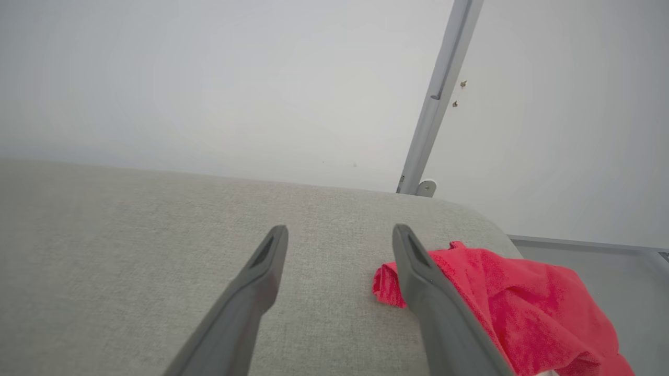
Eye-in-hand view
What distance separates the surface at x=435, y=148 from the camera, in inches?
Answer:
23.5 inches
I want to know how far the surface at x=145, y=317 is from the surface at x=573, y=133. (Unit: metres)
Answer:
0.848 metres
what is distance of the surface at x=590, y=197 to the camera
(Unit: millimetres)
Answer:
712 millimetres
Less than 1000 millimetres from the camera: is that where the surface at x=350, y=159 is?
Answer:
Yes
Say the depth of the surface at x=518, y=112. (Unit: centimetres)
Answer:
55.0 centimetres
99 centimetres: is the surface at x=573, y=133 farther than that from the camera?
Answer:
No
